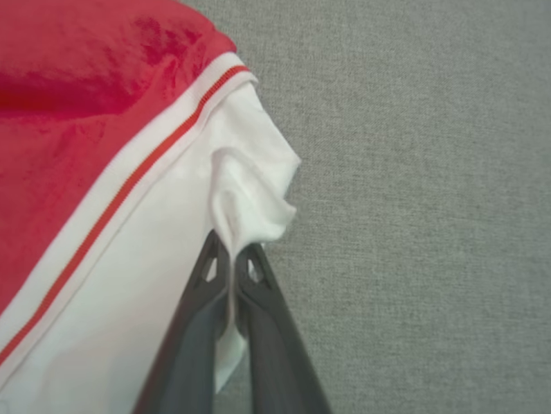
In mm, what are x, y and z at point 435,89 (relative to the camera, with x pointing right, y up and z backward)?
(84, 62, -194)

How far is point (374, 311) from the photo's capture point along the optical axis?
14.8 centimetres

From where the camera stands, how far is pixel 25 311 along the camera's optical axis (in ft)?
0.328

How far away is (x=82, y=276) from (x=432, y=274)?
0.472 feet

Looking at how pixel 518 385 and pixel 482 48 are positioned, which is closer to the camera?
pixel 518 385

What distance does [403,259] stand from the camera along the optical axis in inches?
6.24

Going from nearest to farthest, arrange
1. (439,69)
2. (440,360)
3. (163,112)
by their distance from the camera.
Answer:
(163,112) < (440,360) < (439,69)

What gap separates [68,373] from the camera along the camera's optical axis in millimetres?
101

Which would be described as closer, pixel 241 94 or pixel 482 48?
pixel 241 94

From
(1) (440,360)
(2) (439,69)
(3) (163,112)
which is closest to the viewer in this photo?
(3) (163,112)

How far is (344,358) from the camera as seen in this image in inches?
5.48

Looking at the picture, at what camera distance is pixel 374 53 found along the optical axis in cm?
19.0

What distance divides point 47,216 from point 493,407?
0.190 metres

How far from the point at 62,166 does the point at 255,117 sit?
75 mm

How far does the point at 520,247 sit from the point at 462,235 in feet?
0.099

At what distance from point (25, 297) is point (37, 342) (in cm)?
1.6

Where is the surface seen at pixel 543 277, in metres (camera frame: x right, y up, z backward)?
(0.122, -0.032, -0.175)

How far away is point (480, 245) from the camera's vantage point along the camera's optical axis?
6.73 inches

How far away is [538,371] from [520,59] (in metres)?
0.175

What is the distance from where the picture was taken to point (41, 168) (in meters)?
0.110

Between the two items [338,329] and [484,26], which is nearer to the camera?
[338,329]

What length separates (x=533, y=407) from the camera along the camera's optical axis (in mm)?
155

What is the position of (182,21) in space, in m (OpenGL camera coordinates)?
(-0.036, 0.072, -0.127)
